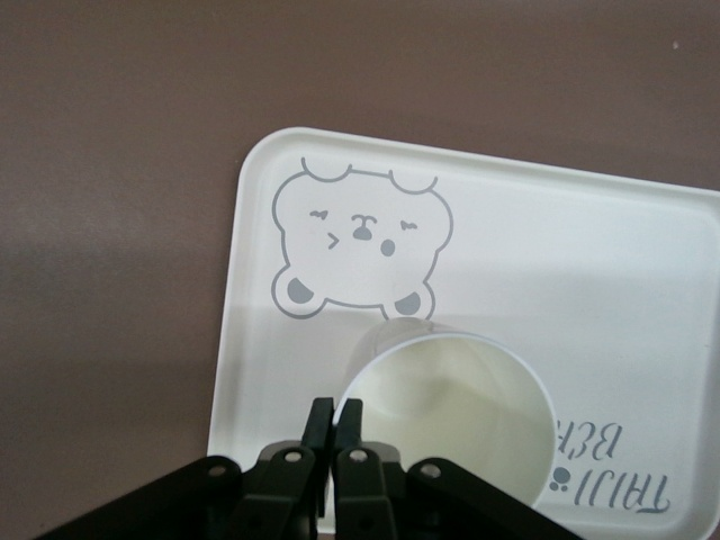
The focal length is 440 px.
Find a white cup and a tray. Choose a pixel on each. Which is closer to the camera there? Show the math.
White cup: pixel (443, 393), depth ≈ 22.7 cm
Tray: pixel (586, 270), depth ≈ 26.3 cm
Compare the depths: 22.7 < 26.3
Closer: white cup
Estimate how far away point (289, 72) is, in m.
0.246
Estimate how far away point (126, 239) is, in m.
0.241
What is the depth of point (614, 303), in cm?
26.5
